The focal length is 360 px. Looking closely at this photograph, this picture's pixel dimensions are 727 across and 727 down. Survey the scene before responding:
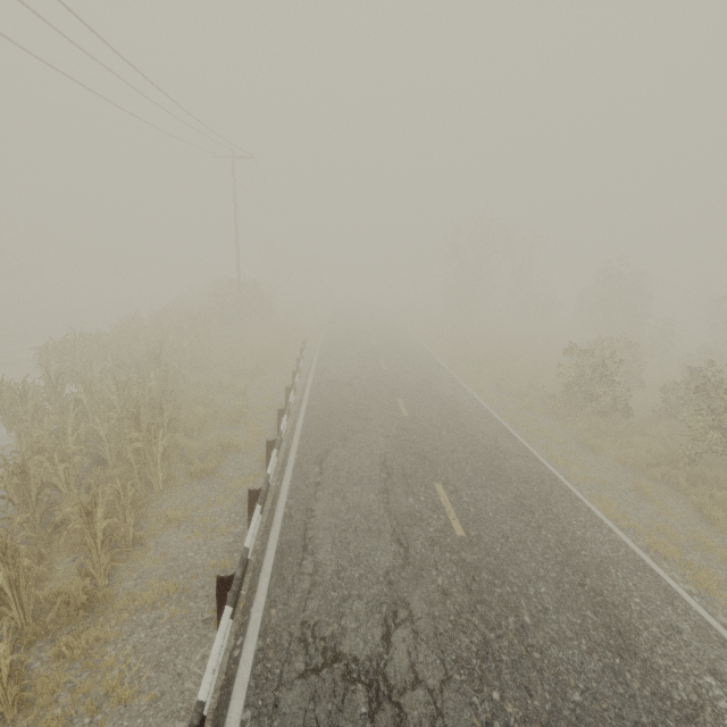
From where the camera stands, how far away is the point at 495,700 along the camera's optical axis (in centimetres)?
443

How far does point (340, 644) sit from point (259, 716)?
1.21 metres

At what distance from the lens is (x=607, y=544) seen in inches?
290

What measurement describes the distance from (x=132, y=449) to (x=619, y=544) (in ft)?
34.3

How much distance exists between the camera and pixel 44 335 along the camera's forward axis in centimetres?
2203

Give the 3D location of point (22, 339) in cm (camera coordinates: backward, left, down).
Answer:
(-2089, 1962, -140)

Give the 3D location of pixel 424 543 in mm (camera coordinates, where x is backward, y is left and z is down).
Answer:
(-6891, -1152, 3413)

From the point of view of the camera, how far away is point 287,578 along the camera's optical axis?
6.01m

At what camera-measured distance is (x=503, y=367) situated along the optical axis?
21.1m

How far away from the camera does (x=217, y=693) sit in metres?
4.48

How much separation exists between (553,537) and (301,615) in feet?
17.0

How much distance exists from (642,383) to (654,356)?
13.3 m

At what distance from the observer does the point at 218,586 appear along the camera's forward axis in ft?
16.6

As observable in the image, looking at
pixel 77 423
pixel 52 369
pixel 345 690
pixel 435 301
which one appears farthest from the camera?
pixel 435 301

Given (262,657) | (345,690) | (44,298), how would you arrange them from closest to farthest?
(345,690), (262,657), (44,298)

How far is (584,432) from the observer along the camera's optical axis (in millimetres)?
13391

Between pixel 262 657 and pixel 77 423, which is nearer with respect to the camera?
pixel 262 657

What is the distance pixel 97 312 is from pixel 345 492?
32391 mm

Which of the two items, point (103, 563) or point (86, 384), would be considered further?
point (86, 384)

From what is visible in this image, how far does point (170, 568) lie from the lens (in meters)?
6.25

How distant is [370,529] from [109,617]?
4.31 m

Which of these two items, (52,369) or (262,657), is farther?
(52,369)

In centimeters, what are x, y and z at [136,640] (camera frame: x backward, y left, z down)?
(-507, 316, 386)
